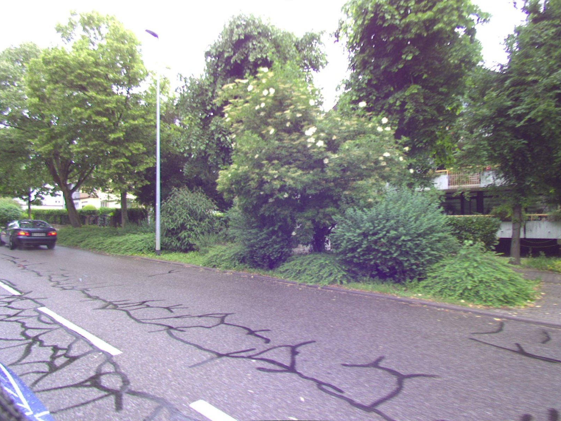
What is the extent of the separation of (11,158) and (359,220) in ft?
78.4

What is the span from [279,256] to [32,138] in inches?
769

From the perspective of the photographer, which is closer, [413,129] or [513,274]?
[513,274]

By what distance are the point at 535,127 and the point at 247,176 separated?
7.63m

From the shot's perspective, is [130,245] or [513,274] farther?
[130,245]

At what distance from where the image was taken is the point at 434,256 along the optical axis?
7.27m

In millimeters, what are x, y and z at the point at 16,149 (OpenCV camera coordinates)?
(-15503, -3496, 21048)

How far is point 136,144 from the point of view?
15926 millimetres

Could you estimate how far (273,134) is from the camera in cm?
846

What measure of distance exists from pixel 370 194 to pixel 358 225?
2.50ft

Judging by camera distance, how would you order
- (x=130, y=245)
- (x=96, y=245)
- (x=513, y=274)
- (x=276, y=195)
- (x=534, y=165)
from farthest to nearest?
(x=96, y=245) > (x=130, y=245) > (x=534, y=165) > (x=276, y=195) > (x=513, y=274)

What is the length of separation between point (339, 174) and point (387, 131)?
5.88ft

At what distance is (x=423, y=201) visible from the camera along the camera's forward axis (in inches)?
317

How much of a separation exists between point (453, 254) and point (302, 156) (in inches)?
163

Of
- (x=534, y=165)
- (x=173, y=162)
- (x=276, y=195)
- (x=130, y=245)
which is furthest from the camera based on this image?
(x=173, y=162)

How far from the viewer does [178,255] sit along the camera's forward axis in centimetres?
1417

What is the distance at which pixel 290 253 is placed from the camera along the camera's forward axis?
9502 mm

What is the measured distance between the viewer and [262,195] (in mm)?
8842

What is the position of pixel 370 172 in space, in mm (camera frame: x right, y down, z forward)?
(2230, -906, 8611)

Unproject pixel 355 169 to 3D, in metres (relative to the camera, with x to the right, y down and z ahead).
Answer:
(1.90, -1.02, 8.80)

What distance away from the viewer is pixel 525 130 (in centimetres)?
927

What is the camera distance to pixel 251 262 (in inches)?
406
